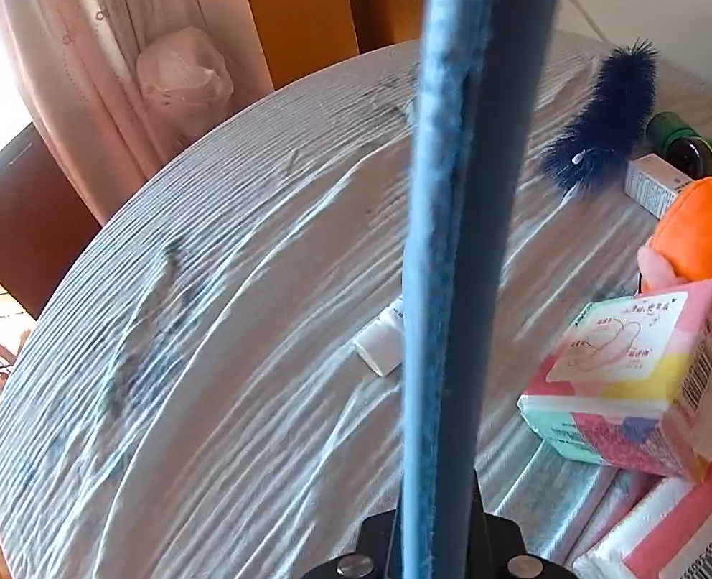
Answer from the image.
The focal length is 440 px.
Q1. how about the flat blue board at 437,241, is it farther than 2.2 cm from the camera
Format: JSON
A1. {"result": true}

Q2. the camera and the spot at pixel 545,352 less than 10 cm apart? Format: JSON
A2. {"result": false}

Q3. What depth would a depth sensor at the camera report for the spot at pixel 504,312? Answer in centimeters. A rough figure will do. Format: JSON
A3. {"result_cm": 23}

